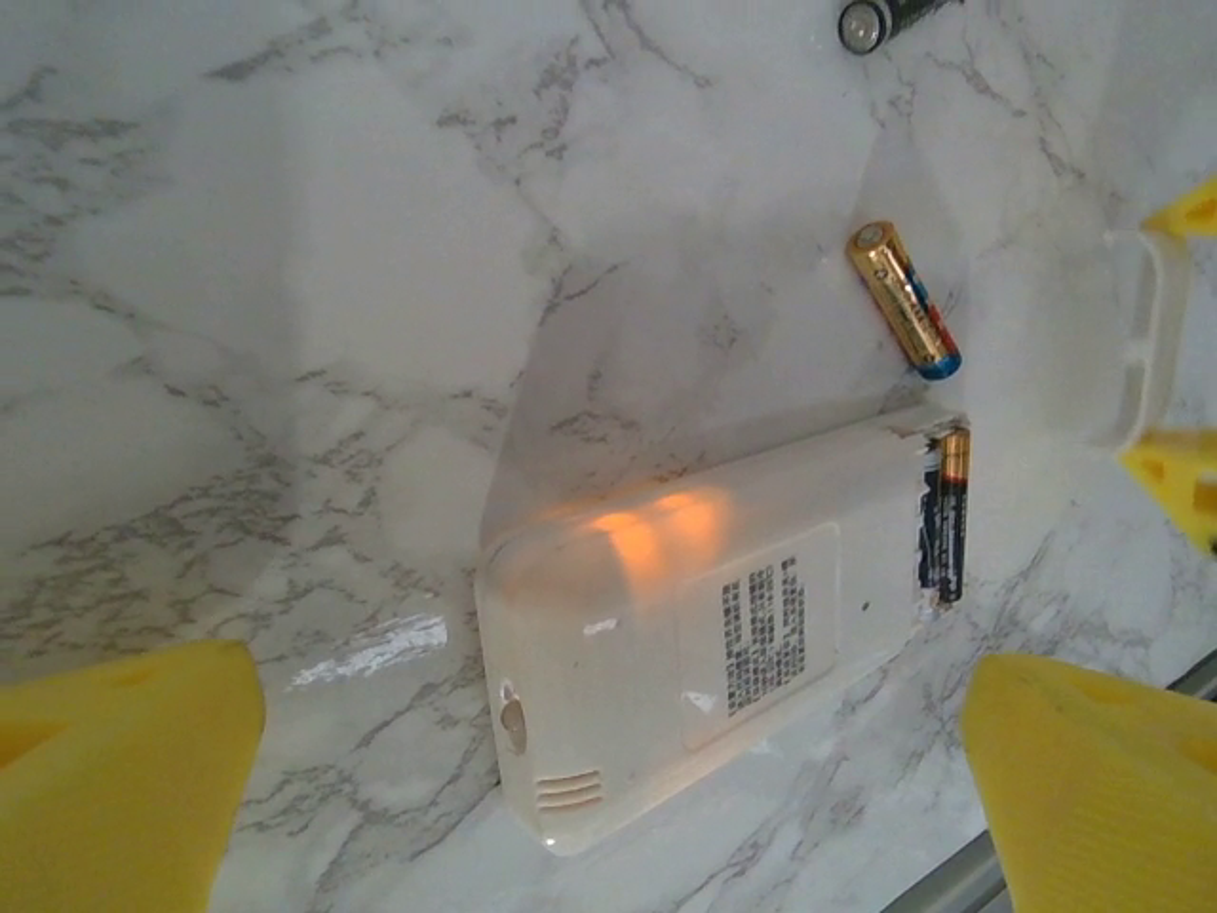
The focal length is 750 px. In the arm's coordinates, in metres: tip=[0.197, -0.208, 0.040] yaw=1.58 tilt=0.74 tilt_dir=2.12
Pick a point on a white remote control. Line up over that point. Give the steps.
White remote control: at (704, 647)
Where the gripper would land: (545, 642)
Offset right in the picture ~ 0.030 m
Offset up in the picture ~ -0.007 m
Picture right, in the arm's axes = (cos(yaw), sin(yaw)) = (cos(1.58), sin(1.58)) = (-0.009, 1.000)
Picture up, in the arm's axes = (-sin(yaw), cos(yaw)) = (-1.000, -0.009)
Move = offset right * picture right + offset up * picture up = 0.030 * (-0.009, 1.000) + (-0.007) * (-1.000, -0.009) = (0.007, 0.030) m
Target = tip + move = (0.197, -0.208) + (0.007, 0.030) = (0.204, -0.178) m
Length of the move = sqrt(0.007**2 + 0.030**2) = 0.031 m
Lined up already (within 0.02 m)? 0.031 >= 0.02, so no
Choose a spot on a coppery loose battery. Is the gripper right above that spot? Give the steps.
Coppery loose battery: at (904, 299)
Where the gripper would land: (545, 642)
Offset right in the picture ~ 0.094 m
Offset up in the picture ~ 0.052 m
Picture right, in the arm's axes = (cos(yaw), sin(yaw)) = (cos(1.58), sin(1.58)) = (-0.009, 1.000)
Picture up, in the arm's axes = (-sin(yaw), cos(yaw)) = (-1.000, -0.009)
Move = offset right * picture right + offset up * picture up = 0.094 * (-0.009, 1.000) + 0.052 * (-1.000, -0.009) = (-0.053, 0.094) m
Target = tip + move = (0.197, -0.208) + (-0.053, 0.094) = (0.144, -0.114) m
Length of the move = sqrt((-0.053)**2 + 0.094**2) = 0.108 m
Lined up (within 0.02 m)? 0.108 >= 0.02, so no
